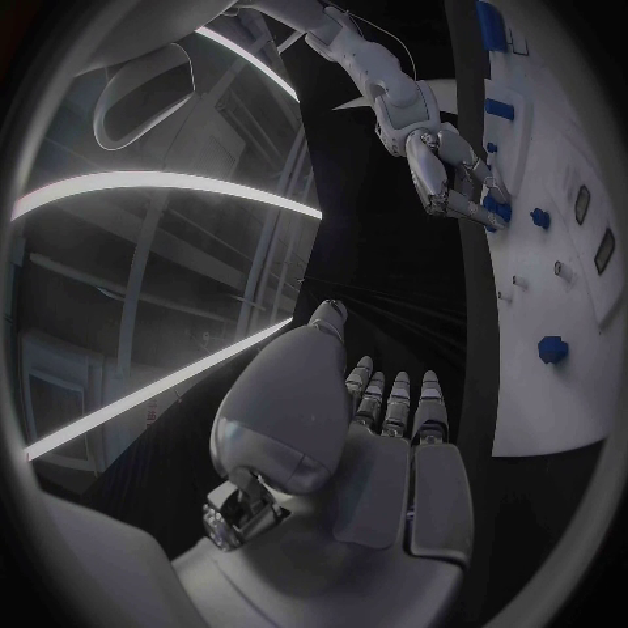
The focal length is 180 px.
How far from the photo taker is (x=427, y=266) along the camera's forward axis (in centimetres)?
103.6

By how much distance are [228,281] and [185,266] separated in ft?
1.89

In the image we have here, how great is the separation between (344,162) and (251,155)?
5.383ft

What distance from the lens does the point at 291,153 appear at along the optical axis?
7.498 ft

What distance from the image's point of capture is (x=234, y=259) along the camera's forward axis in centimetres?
209.4

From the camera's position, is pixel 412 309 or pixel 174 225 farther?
pixel 174 225

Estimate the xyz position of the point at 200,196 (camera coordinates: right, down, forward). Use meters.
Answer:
(-1.428, -1.188, 1.704)

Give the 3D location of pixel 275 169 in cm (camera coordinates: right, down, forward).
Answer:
(-61.8, -178.6, 226.4)

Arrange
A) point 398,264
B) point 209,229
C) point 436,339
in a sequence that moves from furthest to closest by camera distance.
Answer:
point 209,229 → point 398,264 → point 436,339

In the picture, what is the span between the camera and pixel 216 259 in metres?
1.94

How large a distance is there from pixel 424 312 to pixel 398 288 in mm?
225

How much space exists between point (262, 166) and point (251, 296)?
1.55 m

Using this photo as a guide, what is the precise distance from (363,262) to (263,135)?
7.340 ft

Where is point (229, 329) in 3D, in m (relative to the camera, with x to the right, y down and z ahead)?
(-1.154, 0.132, 2.171)

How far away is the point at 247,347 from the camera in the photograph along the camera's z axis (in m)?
1.58

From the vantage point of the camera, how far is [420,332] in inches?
35.87

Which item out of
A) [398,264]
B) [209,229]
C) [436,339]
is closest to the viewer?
[436,339]

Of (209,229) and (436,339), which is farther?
(209,229)

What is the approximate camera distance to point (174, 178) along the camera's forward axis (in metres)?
1.01

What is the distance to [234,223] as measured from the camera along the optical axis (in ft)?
6.55

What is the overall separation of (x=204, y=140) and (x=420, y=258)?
2.71 metres

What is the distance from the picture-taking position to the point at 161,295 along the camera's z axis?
1.62 m

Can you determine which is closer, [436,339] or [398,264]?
[436,339]
